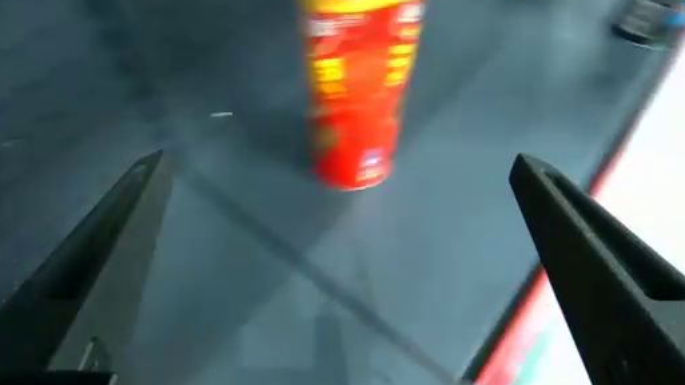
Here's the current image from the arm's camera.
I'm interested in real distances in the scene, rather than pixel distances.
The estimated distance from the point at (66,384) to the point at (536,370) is 31.2 cm.
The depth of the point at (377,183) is 37.8 cm.
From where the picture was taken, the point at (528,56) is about 47.2 cm away.
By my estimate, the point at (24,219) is 29.4 cm from the camera.
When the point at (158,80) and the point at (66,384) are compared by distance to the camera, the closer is the point at (66,384).
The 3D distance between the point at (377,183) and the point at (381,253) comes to 6.5 cm.
